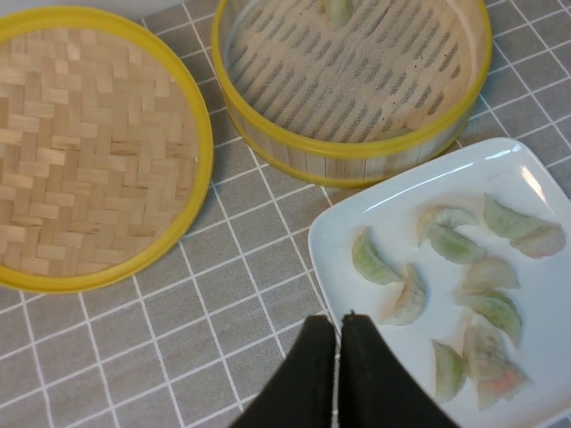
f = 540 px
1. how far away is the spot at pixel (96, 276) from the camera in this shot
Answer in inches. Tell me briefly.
The spot at pixel (96, 276) lies at roughly 19.1in from the camera.
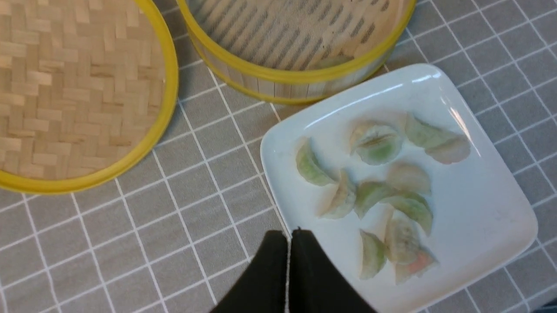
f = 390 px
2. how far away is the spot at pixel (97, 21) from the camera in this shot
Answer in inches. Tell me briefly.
The spot at pixel (97, 21) lies at roughly 16.8in from the camera.
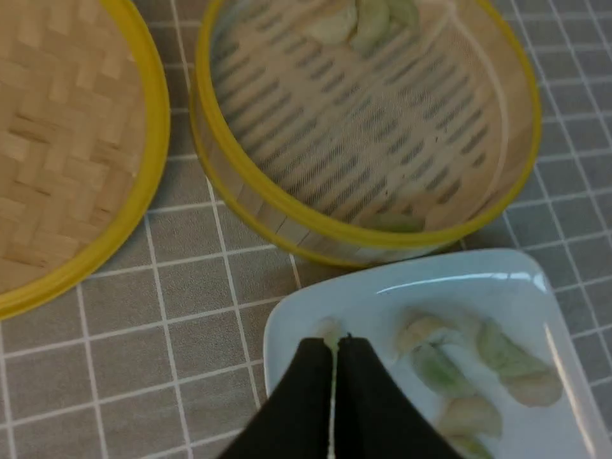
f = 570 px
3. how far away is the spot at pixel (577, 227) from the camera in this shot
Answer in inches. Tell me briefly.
The spot at pixel (577, 227) lies at roughly 19.4in from the camera.
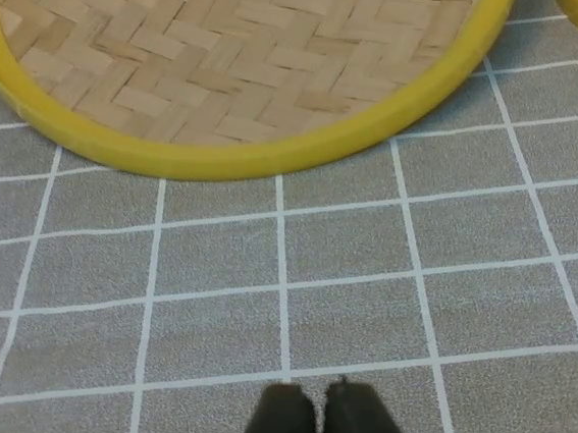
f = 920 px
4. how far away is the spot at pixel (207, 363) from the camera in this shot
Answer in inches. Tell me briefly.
The spot at pixel (207, 363) lies at roughly 11.8in from the camera.
